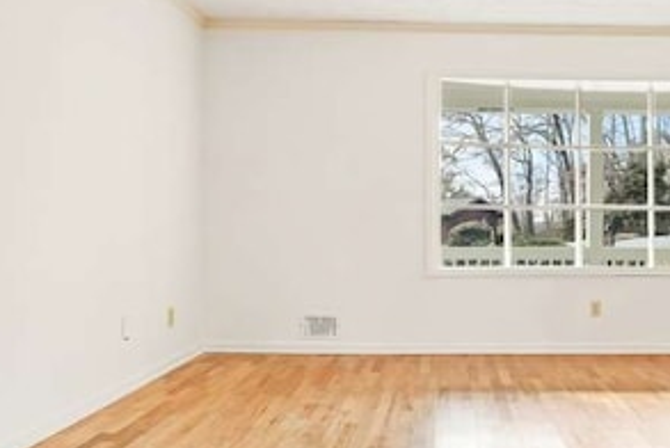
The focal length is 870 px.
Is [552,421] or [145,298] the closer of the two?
[552,421]

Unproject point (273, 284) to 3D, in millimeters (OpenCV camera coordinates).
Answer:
(-445, 454, 6679)

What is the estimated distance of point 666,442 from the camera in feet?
12.5

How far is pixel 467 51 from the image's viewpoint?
21.6ft

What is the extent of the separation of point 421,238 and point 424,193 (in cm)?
35

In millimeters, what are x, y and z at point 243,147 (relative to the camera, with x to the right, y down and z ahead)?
(-669, -578, 6729)

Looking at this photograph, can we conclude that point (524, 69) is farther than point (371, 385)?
Yes

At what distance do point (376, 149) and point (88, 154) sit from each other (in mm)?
2493

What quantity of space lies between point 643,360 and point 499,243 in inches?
55.1

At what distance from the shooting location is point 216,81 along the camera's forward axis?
675cm

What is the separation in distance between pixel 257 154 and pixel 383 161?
95cm

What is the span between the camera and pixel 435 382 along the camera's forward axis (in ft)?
17.6

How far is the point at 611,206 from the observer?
6565 millimetres

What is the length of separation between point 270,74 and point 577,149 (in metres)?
2.43

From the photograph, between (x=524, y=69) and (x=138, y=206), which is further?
(x=524, y=69)

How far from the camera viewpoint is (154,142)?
5726mm

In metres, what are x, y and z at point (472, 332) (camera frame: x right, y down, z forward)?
(1.05, 0.82, 6.54)

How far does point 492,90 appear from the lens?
6680 mm

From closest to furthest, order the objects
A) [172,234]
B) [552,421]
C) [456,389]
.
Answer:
1. [552,421]
2. [456,389]
3. [172,234]

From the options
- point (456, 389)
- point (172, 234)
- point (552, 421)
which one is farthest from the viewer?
point (172, 234)

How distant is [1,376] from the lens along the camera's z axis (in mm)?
3825

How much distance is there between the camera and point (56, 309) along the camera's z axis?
4.33 m

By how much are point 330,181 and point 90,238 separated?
2.32 meters
